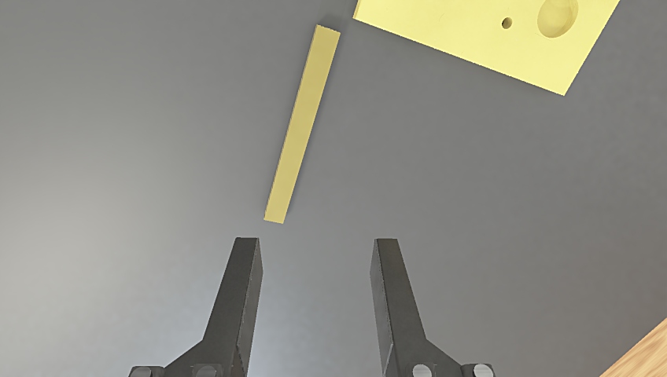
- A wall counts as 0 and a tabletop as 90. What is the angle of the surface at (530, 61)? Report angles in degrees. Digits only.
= 90
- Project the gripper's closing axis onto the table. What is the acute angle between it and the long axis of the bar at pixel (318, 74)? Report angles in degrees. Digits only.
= 74
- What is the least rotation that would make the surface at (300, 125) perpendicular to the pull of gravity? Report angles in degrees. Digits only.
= 0
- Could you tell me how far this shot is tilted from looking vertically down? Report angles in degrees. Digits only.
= 28
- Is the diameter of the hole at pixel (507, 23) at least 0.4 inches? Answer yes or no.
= no
